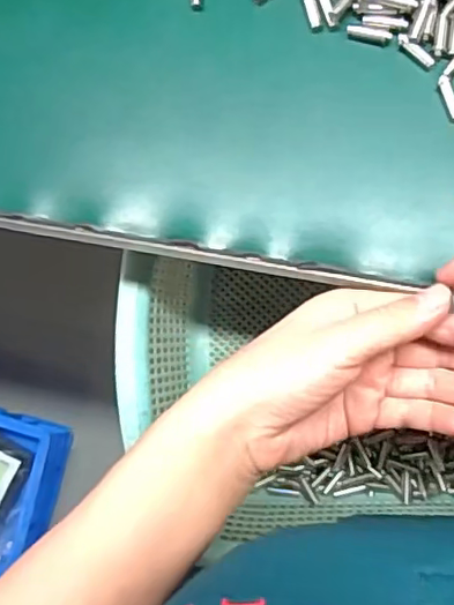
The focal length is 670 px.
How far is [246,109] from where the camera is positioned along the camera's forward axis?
326 mm

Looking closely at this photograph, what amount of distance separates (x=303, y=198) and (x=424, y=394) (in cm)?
10.7

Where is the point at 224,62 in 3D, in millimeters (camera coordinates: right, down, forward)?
(-1, -118, 334)

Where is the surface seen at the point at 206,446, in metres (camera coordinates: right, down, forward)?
(-0.009, 0.064, 0.298)

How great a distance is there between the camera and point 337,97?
0.319 m

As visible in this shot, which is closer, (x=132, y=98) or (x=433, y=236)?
(x=433, y=236)

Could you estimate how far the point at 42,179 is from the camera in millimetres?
338

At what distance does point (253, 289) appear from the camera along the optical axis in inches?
17.92

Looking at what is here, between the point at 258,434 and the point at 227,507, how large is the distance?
45 mm

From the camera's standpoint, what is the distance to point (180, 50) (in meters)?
0.340

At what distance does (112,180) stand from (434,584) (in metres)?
0.229

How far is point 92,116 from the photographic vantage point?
0.344 m

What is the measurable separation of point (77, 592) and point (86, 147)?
8.35 inches

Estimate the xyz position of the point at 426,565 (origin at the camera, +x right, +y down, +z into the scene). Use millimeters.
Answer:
(70, 93, 231)

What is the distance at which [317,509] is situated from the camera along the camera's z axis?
42.4cm

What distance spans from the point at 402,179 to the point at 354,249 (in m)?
0.041

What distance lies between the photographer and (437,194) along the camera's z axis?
0.307m

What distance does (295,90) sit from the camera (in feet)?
1.061

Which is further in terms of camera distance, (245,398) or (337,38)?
(337,38)

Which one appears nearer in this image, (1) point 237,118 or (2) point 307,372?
(2) point 307,372
